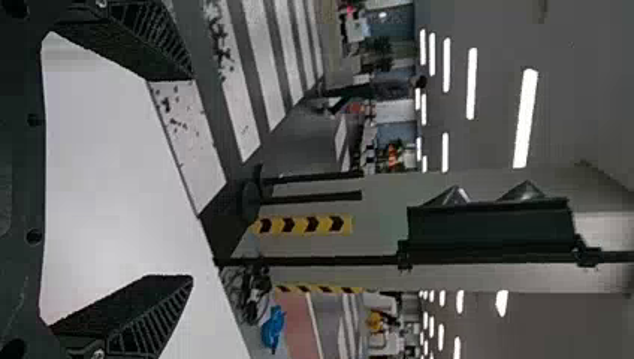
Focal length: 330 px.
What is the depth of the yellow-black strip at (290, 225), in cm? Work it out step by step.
Real size ≈ 79.3 cm
Edge pixels: (251, 227), (352, 223)
Size in pixels = sqrt((352 - 251)^2 + (227 - 223)^2) = 101 px
Distance from the camera = focal length * real size / size in pixels = 330 * 79.3 / 101 = 259.1 cm
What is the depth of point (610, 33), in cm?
229.7
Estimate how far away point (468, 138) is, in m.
6.238
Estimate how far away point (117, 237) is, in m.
0.415
